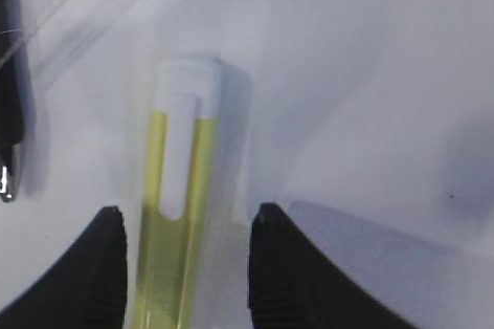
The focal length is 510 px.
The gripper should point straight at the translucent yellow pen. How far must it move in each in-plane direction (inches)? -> Correction is 0.1 inches left and 0.3 inches down.
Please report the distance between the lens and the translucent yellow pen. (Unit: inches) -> Estimated at 4.9 inches.
